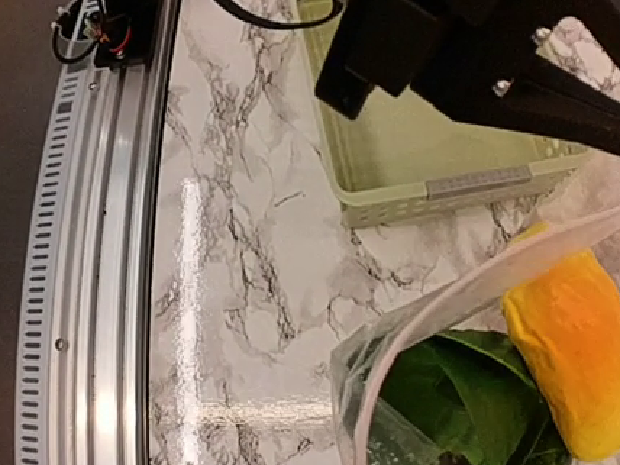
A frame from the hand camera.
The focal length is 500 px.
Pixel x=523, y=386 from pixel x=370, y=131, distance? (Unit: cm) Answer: About 29.1 cm.
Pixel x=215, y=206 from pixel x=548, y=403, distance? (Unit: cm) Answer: About 32.0 cm.
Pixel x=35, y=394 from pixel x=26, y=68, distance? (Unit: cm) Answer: About 38.4 cm.
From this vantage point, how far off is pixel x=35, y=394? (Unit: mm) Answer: About 388 mm.
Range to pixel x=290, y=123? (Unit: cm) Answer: About 45.9 cm.
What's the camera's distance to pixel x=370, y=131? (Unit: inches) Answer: About 17.6 in.
